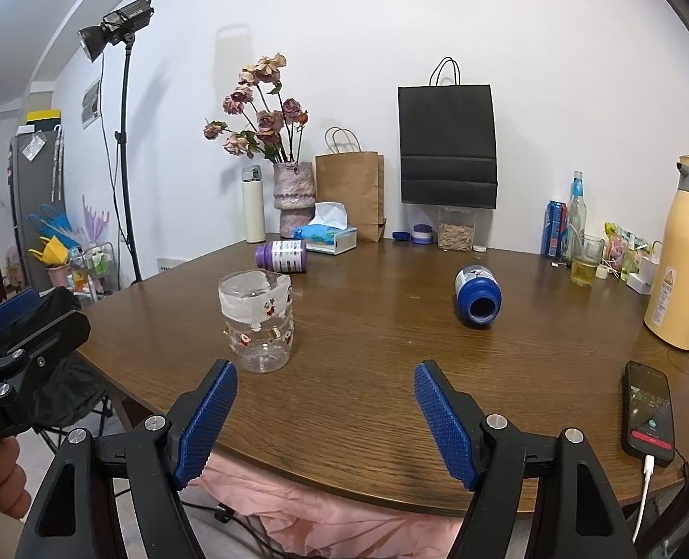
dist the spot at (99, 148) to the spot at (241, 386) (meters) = 2.047
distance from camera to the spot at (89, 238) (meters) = 1.588
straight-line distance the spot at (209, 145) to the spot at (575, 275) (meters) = 1.292
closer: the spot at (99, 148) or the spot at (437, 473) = spot at (437, 473)
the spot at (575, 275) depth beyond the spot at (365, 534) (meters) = 0.341
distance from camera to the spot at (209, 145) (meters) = 1.020
